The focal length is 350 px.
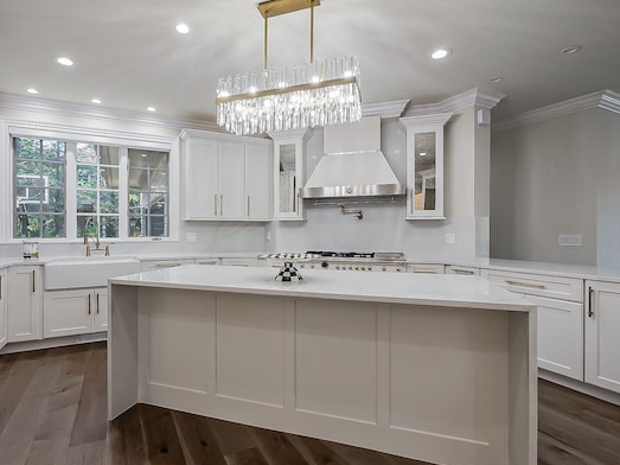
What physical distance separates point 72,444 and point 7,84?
3406 mm

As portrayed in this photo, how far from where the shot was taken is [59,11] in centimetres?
221

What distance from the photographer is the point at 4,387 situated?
7.89ft

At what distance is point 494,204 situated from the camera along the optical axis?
4906 mm

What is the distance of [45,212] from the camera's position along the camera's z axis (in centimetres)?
376

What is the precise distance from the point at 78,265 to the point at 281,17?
288 cm

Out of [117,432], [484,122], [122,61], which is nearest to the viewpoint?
[117,432]

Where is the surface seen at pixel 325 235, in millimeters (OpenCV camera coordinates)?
(178, 42, 4474)

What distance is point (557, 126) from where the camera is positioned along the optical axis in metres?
4.32

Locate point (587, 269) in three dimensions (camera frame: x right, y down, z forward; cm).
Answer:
(216, 30, 295)

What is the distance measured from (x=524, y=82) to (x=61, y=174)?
4.93 meters

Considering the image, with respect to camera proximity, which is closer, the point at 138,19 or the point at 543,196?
the point at 138,19

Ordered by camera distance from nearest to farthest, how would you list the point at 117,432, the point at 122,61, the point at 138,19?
the point at 117,432 < the point at 138,19 < the point at 122,61

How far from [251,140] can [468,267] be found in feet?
9.65

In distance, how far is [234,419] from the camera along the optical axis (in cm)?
207

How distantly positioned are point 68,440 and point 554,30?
13.3 ft

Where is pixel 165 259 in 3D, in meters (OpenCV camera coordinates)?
(-1.61, 0.30, 3.81)

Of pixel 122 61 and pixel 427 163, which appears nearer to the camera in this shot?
pixel 122 61

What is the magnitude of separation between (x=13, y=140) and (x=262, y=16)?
318 centimetres

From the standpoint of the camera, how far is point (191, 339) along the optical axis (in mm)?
2153

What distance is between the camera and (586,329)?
2.64 metres

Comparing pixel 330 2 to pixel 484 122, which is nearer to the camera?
pixel 330 2

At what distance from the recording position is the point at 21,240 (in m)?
3.58
